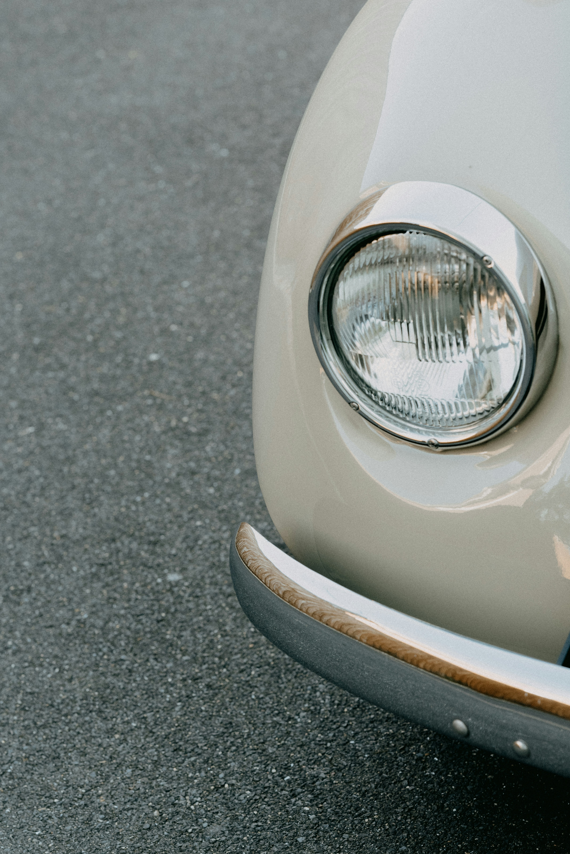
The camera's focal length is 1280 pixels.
Do you know how wide the chrome headlight rim is in inches? Digits only. -> 7.6
Do you know how wide the headlight housing is in inches? Digits only. -> 7.7
Find the distance between the chrome headlight rim and the camera. (Unit: inches) Digits only. -> 40.0
